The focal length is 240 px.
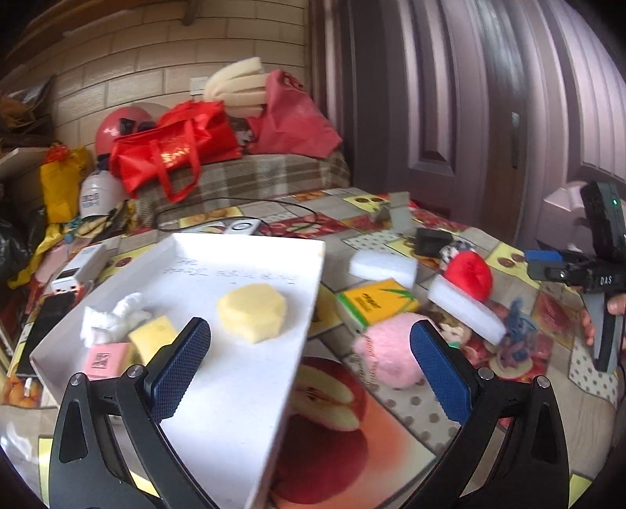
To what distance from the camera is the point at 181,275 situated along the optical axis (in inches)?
12.06

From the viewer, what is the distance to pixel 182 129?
555 millimetres

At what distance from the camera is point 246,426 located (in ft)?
0.429

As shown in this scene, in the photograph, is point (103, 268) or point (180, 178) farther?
point (180, 178)

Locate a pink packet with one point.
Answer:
[105,360]

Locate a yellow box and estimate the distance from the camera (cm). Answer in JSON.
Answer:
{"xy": [371, 302], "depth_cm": 22.2}

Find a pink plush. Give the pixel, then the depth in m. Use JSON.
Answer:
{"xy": [389, 354], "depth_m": 0.153}

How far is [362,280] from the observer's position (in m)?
0.303

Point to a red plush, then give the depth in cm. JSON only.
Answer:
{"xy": [469, 276], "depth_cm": 22.1}

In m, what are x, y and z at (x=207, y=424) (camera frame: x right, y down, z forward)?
(-0.071, 0.118, 0.128)

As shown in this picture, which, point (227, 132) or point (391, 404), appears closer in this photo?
point (391, 404)

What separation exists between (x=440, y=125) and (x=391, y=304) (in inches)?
29.89

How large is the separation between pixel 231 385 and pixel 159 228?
472mm

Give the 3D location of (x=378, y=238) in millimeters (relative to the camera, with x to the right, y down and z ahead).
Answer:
(127, -34, 434)

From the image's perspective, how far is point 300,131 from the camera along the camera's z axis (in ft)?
2.287

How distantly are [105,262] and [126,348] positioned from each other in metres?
0.311

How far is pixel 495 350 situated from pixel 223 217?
566 millimetres

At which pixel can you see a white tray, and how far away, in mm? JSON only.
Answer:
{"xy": [250, 392], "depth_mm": 157}

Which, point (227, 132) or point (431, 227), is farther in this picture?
point (227, 132)

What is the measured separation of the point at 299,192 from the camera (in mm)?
758

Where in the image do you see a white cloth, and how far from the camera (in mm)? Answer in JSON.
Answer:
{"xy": [113, 319], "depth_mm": 168}

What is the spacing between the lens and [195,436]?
0.386 feet

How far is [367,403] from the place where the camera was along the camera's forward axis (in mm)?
153
